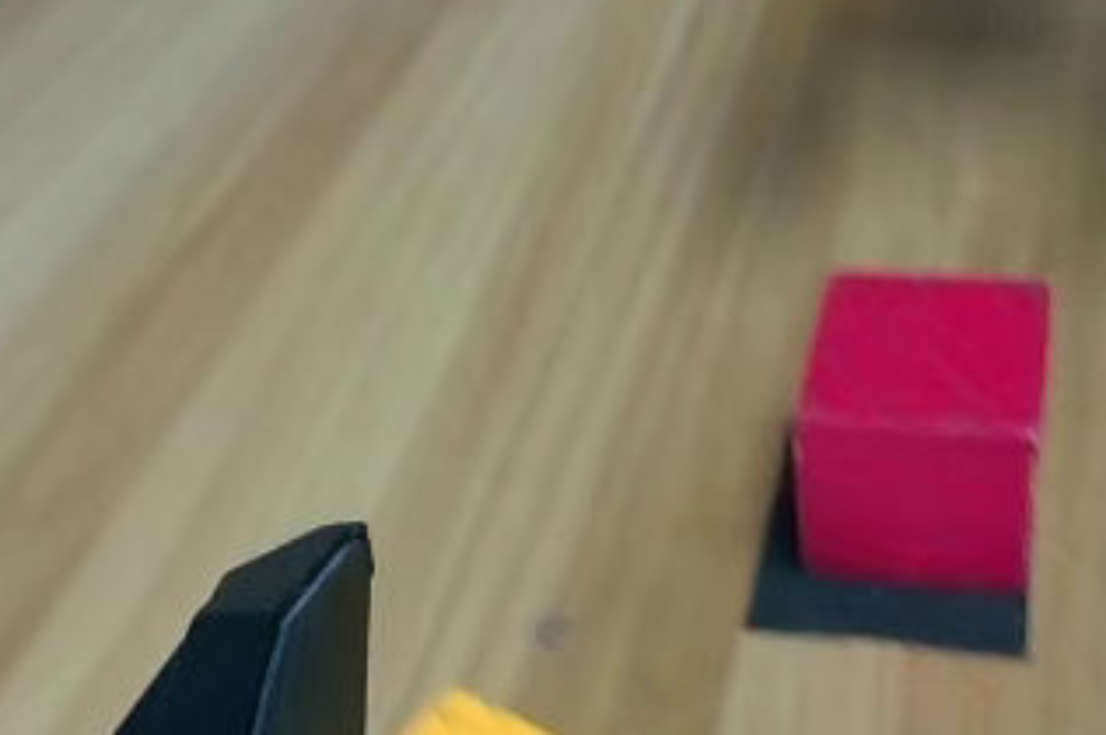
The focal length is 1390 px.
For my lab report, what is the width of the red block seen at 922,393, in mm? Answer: Something like 38 mm.
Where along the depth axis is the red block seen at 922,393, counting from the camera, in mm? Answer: The red block seen at 922,393 sits about 230 mm away.
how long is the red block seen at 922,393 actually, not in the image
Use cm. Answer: About 5.5 cm.
